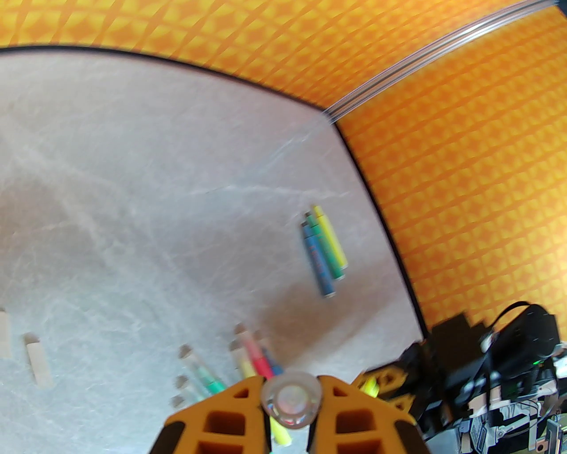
1. which one closer to camera, the spot at column 437, row 321 or the spot at column 293, row 236?
spot at column 293, row 236
2. How far does the spot at column 126, row 26 lie from the point of view of this shot? In centimetres, please. Just the number.
29.5
3. Which one is farther, camera-wise: the spot at column 228, row 308 or the spot at column 429, row 186?
spot at column 429, row 186
4. Now find how far the spot at column 437, row 321 is from the spot at column 293, row 236. In centimetres, please. Just the number.
57.1
